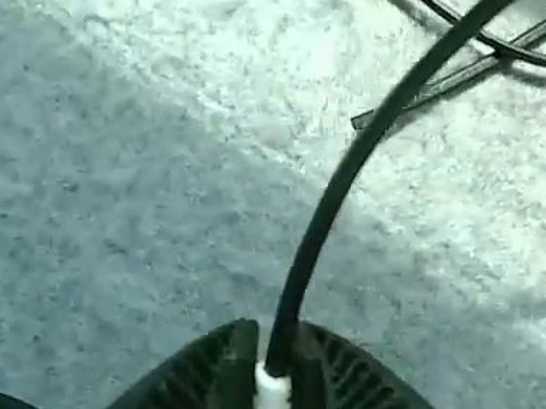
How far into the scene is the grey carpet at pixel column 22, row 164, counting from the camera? ~8.2 in
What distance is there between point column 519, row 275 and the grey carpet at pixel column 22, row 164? ~6.2 in
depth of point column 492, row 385 ~7.1 in
